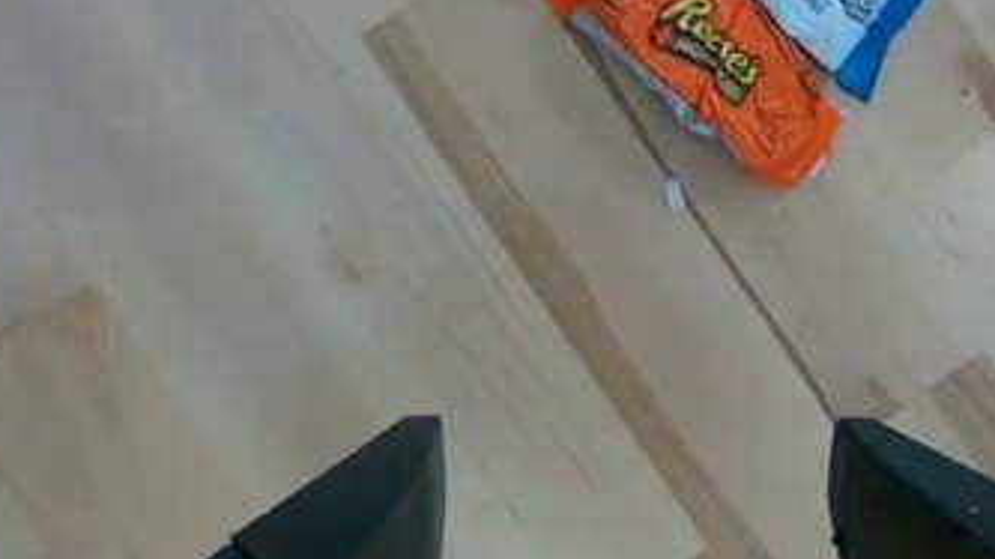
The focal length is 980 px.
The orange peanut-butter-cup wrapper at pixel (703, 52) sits 6 inches from the gripper's fingertips.
